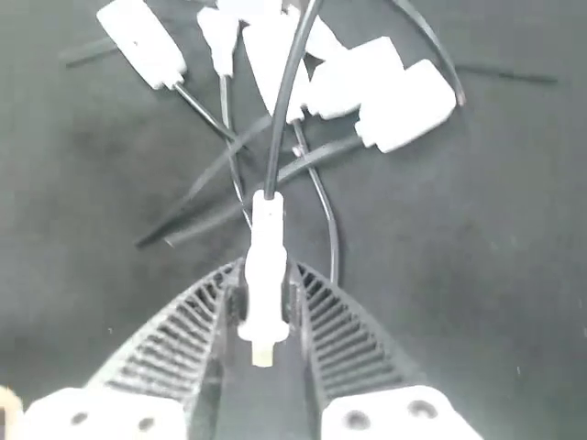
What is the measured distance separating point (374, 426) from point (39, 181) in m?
0.266

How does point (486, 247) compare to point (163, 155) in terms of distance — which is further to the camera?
point (163, 155)

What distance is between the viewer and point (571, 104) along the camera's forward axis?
0.249 metres

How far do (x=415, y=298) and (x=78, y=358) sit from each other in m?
0.193

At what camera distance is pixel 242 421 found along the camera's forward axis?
221mm

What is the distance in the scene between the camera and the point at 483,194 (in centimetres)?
24.1

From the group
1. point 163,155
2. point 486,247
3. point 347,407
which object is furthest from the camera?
point 163,155

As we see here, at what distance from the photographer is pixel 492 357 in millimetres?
219

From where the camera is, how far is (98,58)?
285 mm

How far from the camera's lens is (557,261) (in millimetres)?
228

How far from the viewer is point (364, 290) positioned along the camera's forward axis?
0.233 m

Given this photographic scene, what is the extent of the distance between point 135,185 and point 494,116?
223 millimetres

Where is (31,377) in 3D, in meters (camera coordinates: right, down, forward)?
(-0.146, 0.093, 0.237)

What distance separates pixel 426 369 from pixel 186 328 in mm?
167

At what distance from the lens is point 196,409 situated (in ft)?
0.263

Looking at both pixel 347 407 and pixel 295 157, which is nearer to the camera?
pixel 347 407

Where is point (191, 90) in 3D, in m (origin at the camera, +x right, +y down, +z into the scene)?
(-0.063, -0.081, 0.273)

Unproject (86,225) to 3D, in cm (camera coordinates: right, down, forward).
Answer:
(-12.3, 0.7, 25.6)

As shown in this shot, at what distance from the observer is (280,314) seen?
12.2cm

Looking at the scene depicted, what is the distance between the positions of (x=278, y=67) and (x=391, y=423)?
0.718 ft

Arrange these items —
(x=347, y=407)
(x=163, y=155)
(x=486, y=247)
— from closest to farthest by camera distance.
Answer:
(x=347, y=407), (x=486, y=247), (x=163, y=155)

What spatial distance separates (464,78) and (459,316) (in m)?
0.145

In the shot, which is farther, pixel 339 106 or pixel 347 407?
pixel 339 106
